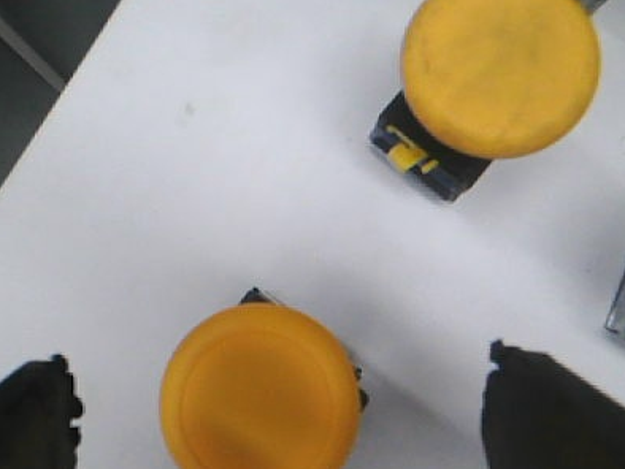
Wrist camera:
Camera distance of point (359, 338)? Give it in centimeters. 22.4 cm
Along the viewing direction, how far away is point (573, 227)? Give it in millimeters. 226 mm
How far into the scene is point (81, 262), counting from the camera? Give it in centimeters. 22.7 cm
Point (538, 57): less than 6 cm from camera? no
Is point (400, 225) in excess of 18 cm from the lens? yes
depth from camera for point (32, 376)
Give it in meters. 0.103 m
